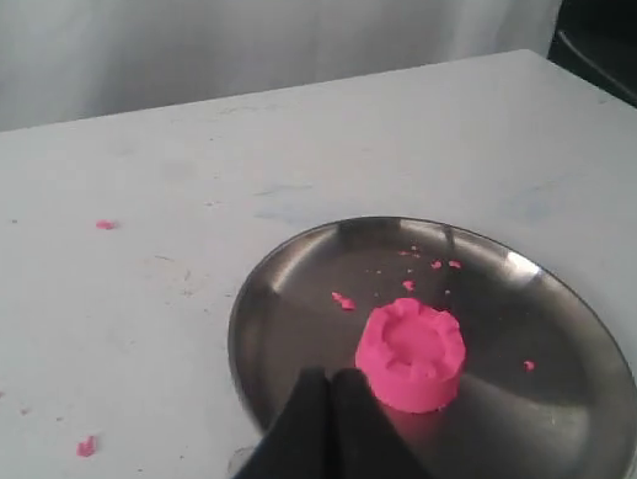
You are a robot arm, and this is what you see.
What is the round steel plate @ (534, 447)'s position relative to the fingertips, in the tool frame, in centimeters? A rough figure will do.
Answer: 12 centimetres to the right, 16 centimetres down and 19 centimetres forward
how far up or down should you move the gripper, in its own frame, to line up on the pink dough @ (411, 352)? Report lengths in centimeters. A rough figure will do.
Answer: 11 centimetres down
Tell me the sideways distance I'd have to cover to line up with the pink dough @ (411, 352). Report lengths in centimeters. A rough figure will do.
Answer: 5 centimetres to the right
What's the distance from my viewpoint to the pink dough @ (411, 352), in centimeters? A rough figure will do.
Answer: ~36 centimetres
